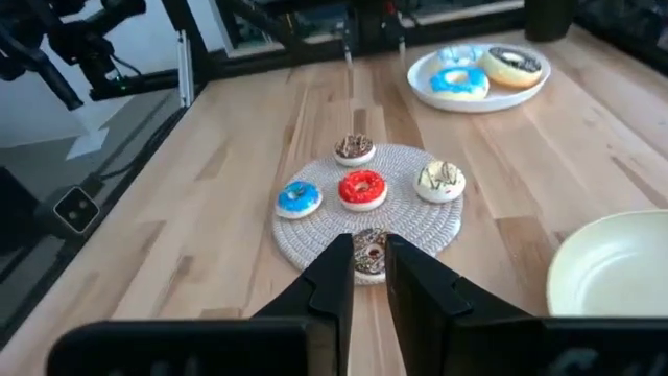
**Euclidean distance to the gripper's fingertips: which is larger, that of the white plate seen at [504, 98] or that of the cream mini donut seen at [439, 182]? Name the object.**
the white plate

**in the image, relative to the red donut seen at [362, 183], is the white plate seen at [504, 98] left or right?**
right

**are my fingertips left of the blue donut seen at [300, 193]?**
no

